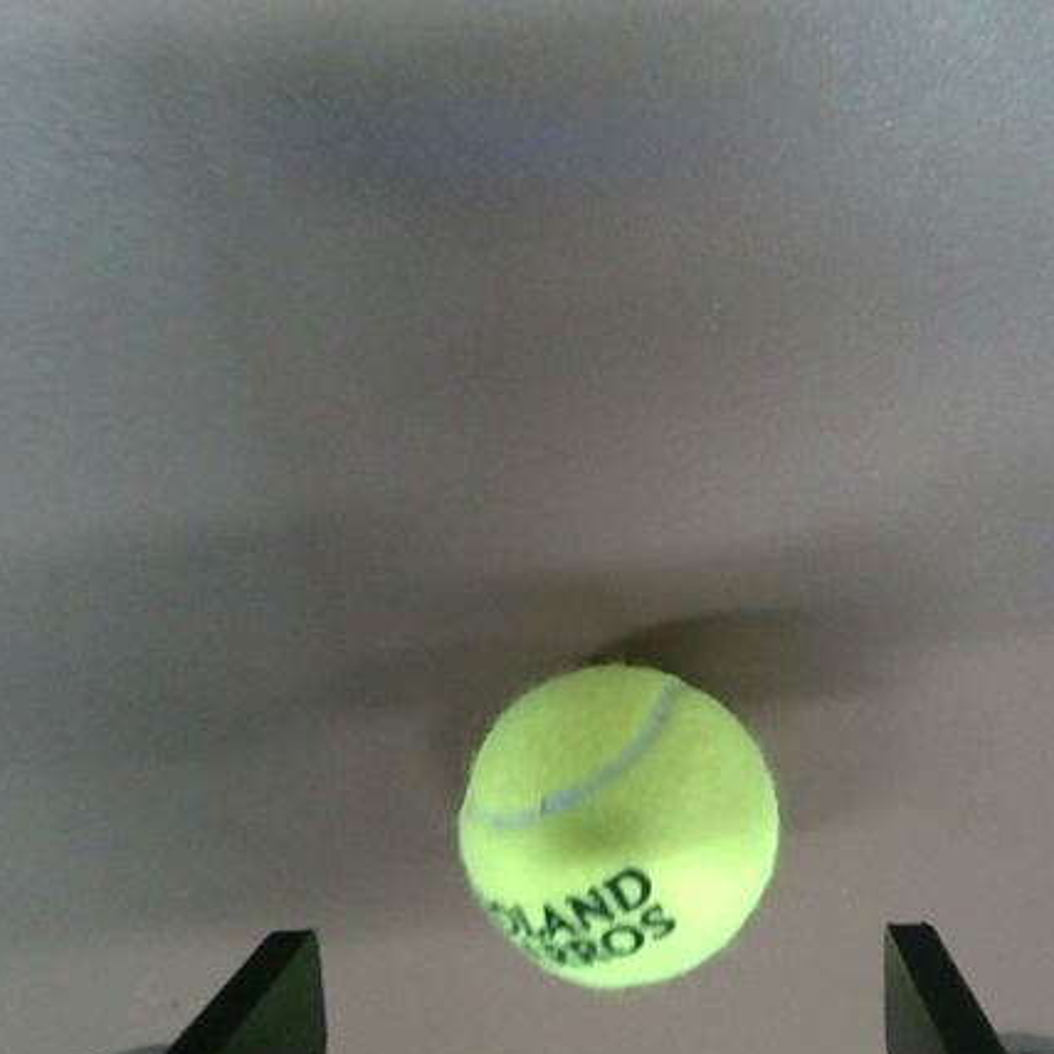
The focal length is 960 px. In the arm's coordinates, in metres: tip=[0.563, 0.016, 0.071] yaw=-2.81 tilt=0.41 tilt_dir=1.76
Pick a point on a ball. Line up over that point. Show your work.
Ball: pixel (620, 833)
Spot straight below the gripper: (614, 868)
Offset right in the image ≈ 0.001 m
Offset up in the image ≈ 0.005 m
Image right, in the arm's axes = (cos(yaw), sin(yaw)) = (cos(-2.81), sin(-2.81)) = (-0.946, -0.326)
Image up, in the arm's axes = (-sin(yaw), cos(yaw)) = (0.326, -0.946)
Move = offset right * image right + offset up * image up = 0.001 * (-0.946, -0.326) + 0.005 * (0.326, -0.946) = (0.001, -0.005) m
Target = tip + move = (0.563, 0.016) + (0.001, -0.005) = (0.564, 0.011) m
Distance to move = sqrt(0.001^2 + (-0.005)^2) = 0.005 m
Lined up before the move (within 0.02 m)? 0.005 < 0.02, so yes
